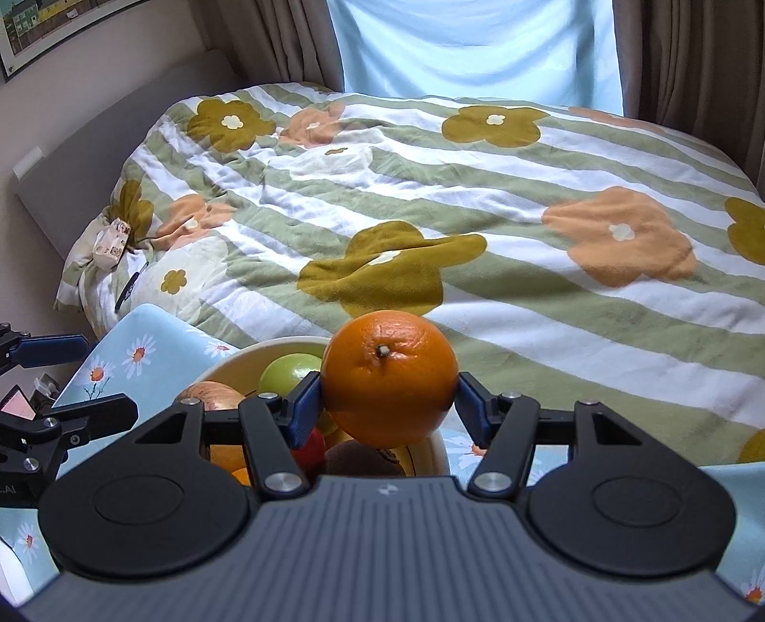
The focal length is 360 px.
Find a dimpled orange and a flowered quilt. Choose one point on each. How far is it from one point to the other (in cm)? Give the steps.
Dimpled orange: at (388, 368), depth: about 11.8 cm
Flowered quilt: at (583, 253), depth: about 48.7 cm
Difference in the image plane: about 31.4 cm
Depth difference = 48.7 - 11.8 = 36.9 cm
Distance = sqrt(difference in the image plane^2 + depth difference^2) = sqrt(31.4^2 + 36.9^2) = 48.5 cm
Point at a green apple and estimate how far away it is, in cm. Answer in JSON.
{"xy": [285, 372], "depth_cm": 19.0}
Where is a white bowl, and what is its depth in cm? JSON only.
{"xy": [240, 370], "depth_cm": 23.7}
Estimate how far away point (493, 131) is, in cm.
78.6
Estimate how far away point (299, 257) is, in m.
0.66
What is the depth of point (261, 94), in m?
1.20
